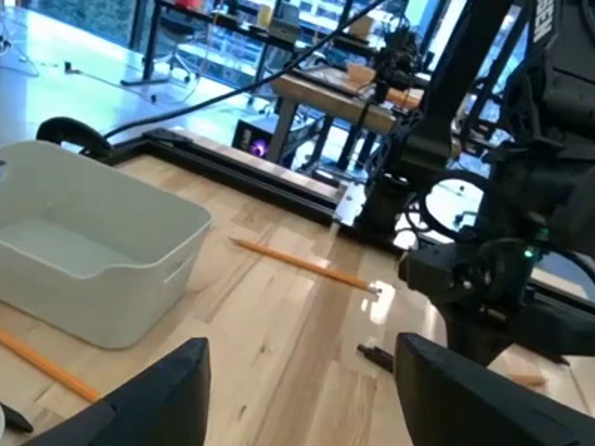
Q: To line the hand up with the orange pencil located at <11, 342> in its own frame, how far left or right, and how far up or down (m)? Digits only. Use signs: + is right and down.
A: [-0.181, 0.104]
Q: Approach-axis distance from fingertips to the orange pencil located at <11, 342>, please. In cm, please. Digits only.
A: 20.0
